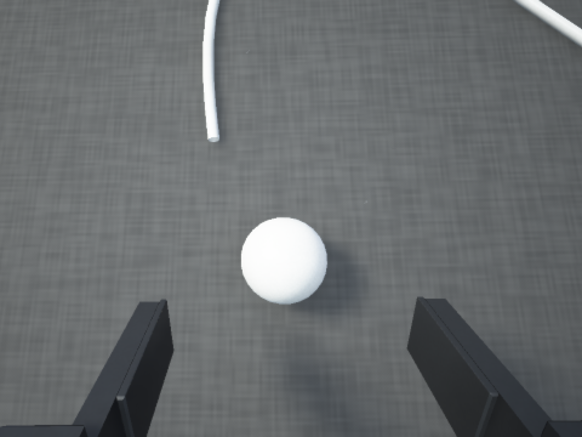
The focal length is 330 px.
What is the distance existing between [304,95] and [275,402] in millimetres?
166

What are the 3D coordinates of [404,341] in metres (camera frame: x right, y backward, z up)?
(0.055, -0.170, -0.062)

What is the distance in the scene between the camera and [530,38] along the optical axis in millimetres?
210

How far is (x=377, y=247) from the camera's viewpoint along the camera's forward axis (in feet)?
0.587

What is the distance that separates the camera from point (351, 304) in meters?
0.172

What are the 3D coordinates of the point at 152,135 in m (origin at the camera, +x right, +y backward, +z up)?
(-0.081, -0.182, 0.048)

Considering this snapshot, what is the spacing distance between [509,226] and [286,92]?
141mm

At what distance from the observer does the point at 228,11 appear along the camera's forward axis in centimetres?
20.1

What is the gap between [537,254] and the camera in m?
0.184

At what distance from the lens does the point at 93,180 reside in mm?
174

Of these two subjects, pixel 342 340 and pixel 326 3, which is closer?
pixel 342 340

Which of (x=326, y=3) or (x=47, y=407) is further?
(x=326, y=3)

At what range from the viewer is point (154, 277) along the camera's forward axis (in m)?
0.167

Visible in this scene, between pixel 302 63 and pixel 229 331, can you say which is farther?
pixel 302 63

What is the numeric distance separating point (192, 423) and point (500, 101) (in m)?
0.239

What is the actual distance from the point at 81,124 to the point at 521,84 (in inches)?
10.07

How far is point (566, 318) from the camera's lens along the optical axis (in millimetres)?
179

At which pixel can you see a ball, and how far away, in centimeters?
(284, 260), 13.4 centimeters
